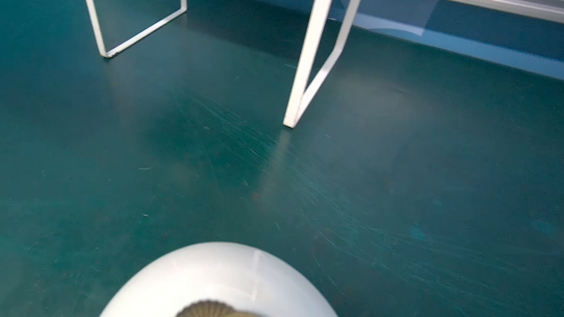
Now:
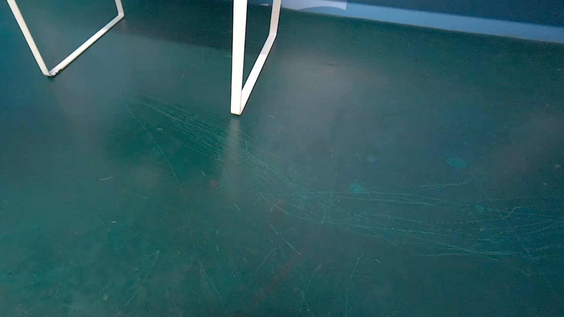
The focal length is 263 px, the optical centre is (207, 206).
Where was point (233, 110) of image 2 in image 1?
[286, 122]
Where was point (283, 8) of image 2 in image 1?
[354, 26]
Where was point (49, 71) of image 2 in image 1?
[106, 52]
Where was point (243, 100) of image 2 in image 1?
[299, 113]
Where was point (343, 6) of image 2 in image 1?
[420, 32]
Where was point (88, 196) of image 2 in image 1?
[123, 183]
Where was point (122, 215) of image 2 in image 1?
[155, 210]
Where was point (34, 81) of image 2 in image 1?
[91, 60]
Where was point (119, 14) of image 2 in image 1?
[182, 7]
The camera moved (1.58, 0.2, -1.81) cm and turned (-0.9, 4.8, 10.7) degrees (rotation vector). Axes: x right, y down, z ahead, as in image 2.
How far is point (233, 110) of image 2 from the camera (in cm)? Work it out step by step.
In image 1: (286, 122)
Lens distortion: small, but non-square pixels can throw off triangulation
Depth by eye ≈ 32.8 cm
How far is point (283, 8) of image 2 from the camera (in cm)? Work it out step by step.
In image 1: (354, 26)
Lens distortion: small, but non-square pixels can throw off triangulation
Depth by eye ≈ 50.9 cm
